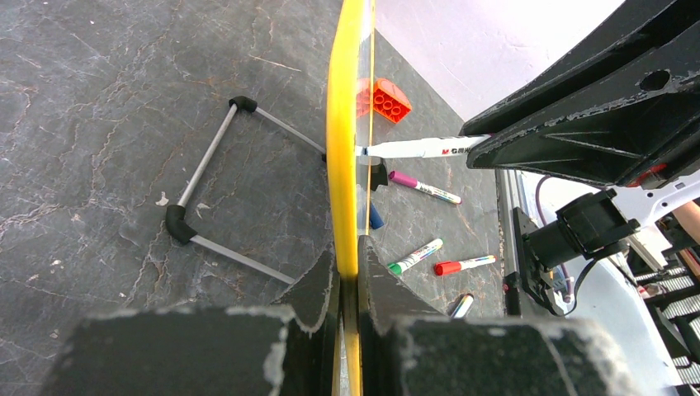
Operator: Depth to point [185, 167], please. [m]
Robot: 0.247
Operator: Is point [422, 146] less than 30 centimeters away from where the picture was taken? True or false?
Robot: True.
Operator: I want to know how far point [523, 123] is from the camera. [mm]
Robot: 170
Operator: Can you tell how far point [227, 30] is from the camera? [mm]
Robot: 365
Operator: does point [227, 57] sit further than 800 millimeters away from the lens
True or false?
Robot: False.
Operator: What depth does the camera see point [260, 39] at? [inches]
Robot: 15.7
